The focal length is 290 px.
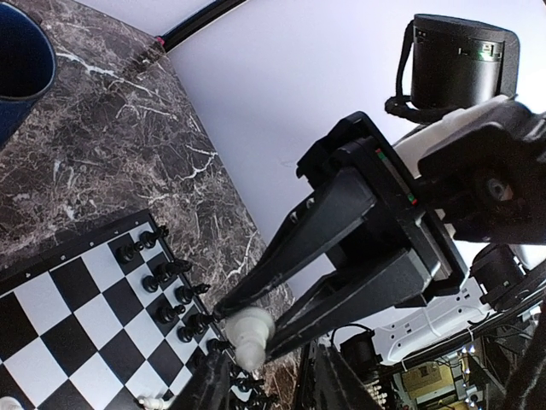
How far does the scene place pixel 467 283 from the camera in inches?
13.52

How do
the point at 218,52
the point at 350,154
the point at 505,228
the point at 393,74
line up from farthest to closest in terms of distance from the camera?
the point at 218,52
the point at 393,74
the point at 350,154
the point at 505,228

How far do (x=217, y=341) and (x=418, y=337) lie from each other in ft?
0.98

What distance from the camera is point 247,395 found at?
28.3 centimetres

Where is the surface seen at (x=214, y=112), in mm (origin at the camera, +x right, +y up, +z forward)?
(-117, 214, 638)

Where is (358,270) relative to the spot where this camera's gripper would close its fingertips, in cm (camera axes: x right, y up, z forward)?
(4.1, 2.4, 3.8)

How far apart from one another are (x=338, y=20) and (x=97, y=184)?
580mm

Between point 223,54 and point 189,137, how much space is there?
0.26 metres

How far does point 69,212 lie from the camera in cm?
21.0

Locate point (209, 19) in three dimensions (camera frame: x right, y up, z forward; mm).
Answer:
(-131, 435, 579)

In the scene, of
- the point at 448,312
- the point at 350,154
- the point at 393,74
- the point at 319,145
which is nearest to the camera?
the point at 350,154

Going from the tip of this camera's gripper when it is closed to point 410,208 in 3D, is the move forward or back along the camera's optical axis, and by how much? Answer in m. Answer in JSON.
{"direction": "forward", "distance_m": 0.024}

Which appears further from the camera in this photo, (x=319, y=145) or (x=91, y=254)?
(x=91, y=254)

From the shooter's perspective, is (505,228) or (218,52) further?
(218,52)

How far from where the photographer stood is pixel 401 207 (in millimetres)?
115

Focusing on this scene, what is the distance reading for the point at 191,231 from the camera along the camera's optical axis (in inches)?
14.79

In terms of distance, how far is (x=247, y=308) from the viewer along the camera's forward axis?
0.365ft

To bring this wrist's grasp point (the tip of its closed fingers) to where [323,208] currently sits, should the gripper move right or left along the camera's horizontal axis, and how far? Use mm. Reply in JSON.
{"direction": "right", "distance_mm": 20}

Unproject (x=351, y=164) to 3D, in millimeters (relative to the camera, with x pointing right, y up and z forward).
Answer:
(36, 17, 117)

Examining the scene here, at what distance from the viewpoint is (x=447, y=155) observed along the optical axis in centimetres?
7.1

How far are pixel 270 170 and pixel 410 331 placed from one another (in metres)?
0.43

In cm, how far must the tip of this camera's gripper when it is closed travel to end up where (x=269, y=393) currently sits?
32.8

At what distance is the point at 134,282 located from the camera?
22.7 cm

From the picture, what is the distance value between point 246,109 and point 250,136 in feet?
0.20

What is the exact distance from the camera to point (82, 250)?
0.626 ft

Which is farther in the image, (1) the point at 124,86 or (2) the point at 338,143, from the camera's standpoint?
(1) the point at 124,86

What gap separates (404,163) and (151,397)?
0.23 m
